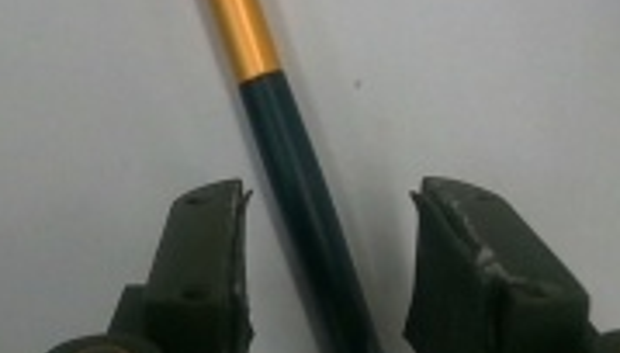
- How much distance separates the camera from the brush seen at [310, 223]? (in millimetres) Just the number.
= 117
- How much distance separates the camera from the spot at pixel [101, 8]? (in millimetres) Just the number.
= 121
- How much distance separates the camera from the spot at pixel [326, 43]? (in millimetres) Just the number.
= 124
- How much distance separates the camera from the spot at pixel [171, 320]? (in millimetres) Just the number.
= 73
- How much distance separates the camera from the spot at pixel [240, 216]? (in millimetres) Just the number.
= 96
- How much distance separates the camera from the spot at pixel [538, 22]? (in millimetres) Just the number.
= 127
